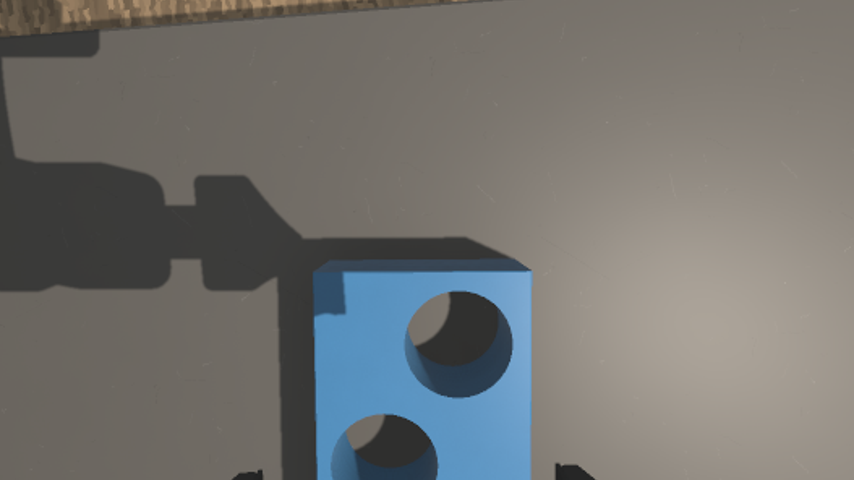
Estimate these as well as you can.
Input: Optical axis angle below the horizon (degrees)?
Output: 86 degrees
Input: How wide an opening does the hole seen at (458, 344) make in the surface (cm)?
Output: 4.6 centimetres
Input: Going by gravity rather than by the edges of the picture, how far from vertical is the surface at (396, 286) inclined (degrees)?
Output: 90 degrees
